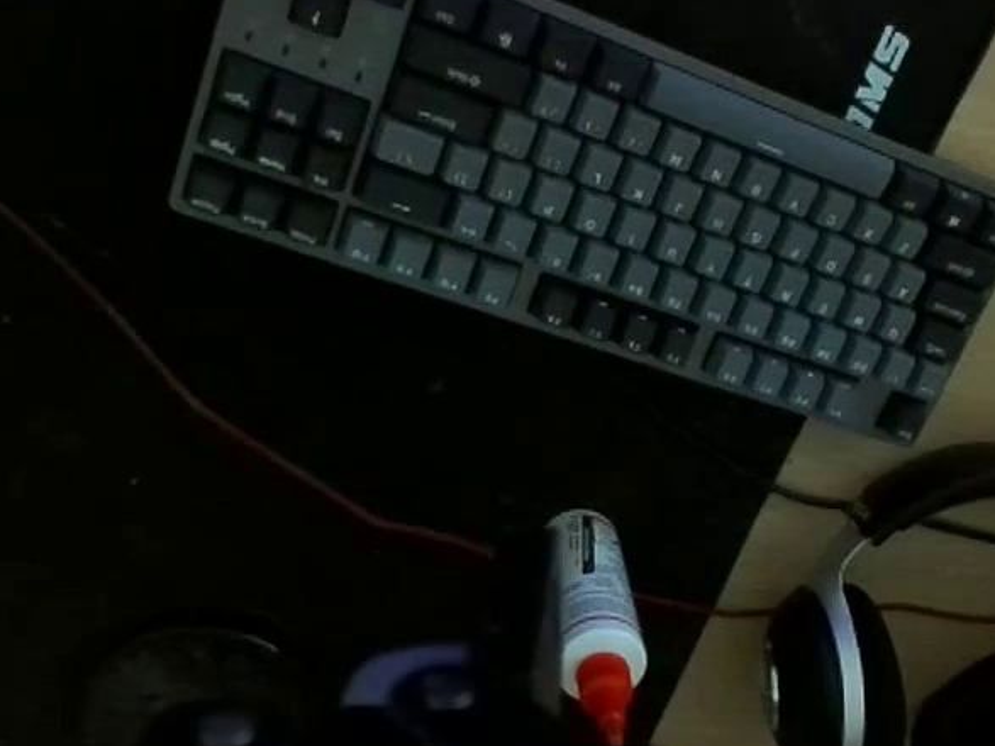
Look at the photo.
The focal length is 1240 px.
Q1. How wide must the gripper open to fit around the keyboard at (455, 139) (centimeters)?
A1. 13.3 cm

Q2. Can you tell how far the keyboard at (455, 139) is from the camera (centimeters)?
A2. 51.5 cm

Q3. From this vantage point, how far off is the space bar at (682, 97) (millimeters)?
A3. 520 mm

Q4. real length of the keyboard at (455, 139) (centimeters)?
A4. 35.0 cm

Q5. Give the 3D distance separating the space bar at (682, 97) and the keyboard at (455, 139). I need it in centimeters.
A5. 9.6 cm

